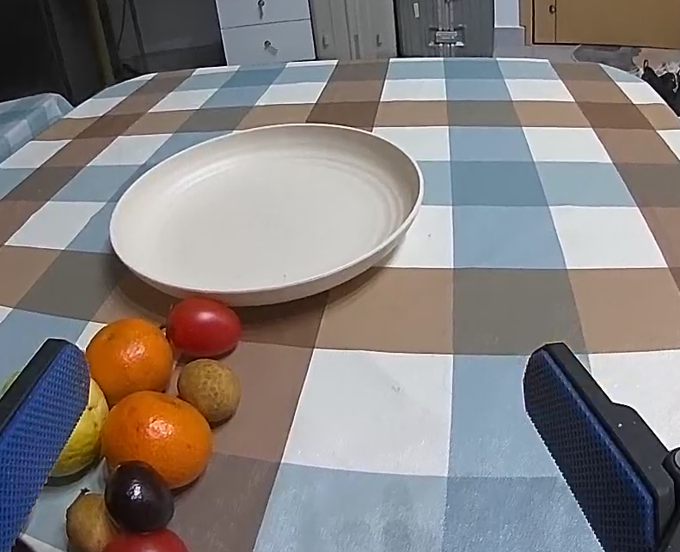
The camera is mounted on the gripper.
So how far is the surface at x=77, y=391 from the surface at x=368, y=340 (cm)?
The distance is about 18.0cm.
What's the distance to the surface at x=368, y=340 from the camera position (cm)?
It's 26.9cm away.
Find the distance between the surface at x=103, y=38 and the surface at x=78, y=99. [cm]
Somewhere around 37.0cm.
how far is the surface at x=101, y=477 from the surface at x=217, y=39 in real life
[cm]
approx 270.2cm
